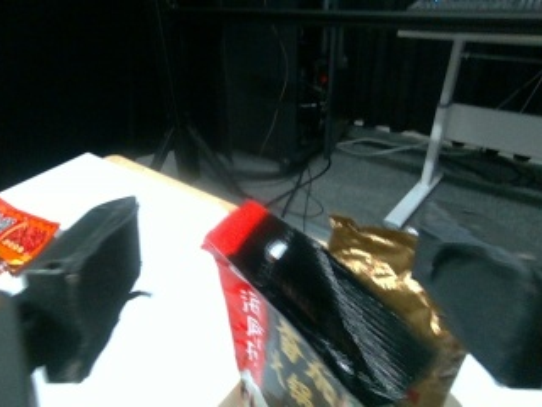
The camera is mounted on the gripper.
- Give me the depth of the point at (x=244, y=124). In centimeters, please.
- The depth is 160.3 cm.
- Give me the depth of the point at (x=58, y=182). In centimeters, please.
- The depth is 62.7 cm.
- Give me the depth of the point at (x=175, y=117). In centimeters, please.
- The depth is 163.1 cm.
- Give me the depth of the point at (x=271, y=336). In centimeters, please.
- The depth is 17.2 cm.
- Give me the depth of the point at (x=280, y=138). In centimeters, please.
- The depth is 170.9 cm.
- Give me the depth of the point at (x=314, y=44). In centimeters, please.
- The depth is 194.3 cm.
